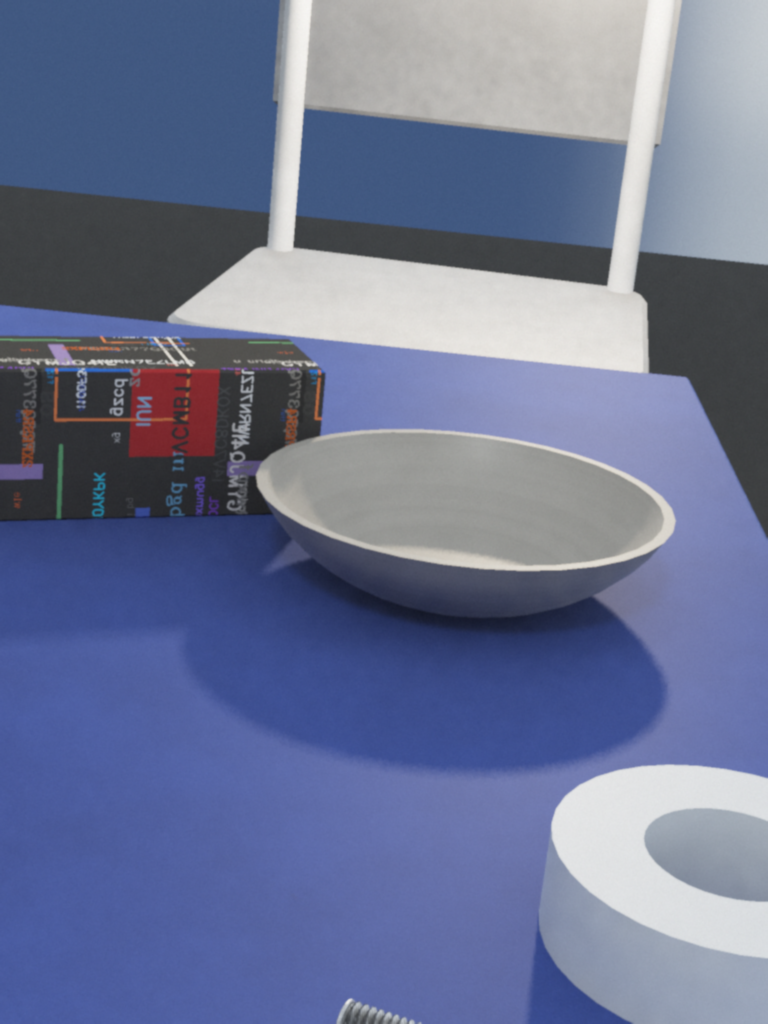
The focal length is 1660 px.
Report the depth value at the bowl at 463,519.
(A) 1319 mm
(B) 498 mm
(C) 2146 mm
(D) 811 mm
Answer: B
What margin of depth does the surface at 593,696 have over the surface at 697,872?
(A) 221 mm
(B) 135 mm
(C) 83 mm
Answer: C
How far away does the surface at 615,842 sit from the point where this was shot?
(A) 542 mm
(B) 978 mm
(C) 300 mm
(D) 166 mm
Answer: C
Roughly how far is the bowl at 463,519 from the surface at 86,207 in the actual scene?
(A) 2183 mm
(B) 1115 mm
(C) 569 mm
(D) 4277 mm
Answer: D
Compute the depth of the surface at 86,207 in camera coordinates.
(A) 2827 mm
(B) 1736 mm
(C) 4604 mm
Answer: C
